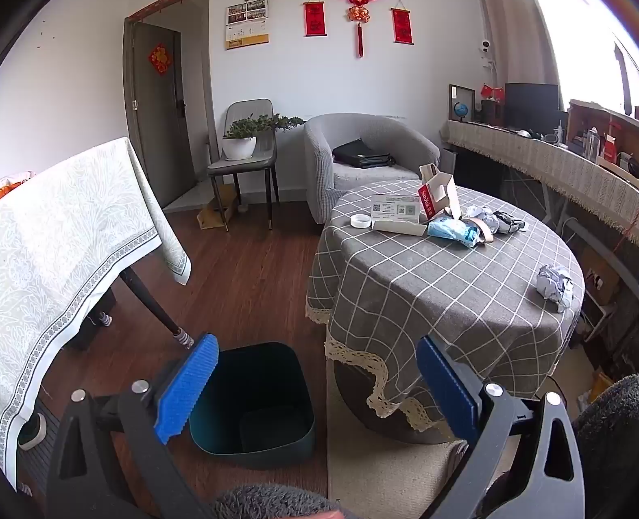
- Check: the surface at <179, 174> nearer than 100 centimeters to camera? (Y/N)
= N
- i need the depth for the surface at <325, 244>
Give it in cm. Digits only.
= 39.2
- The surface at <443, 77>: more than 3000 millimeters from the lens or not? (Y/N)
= N
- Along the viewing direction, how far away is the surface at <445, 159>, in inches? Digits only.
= 61.3
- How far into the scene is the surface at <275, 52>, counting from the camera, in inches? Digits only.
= 50.5
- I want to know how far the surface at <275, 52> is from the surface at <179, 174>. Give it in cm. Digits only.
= 169.5
